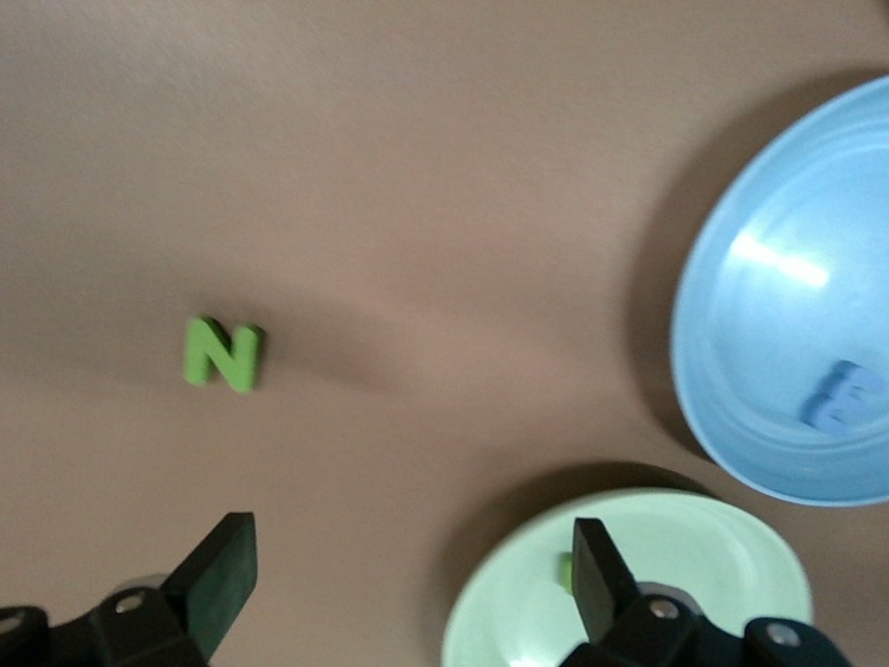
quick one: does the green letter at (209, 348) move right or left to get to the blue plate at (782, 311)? right
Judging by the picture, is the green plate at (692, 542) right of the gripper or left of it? right
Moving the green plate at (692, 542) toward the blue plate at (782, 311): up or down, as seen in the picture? up
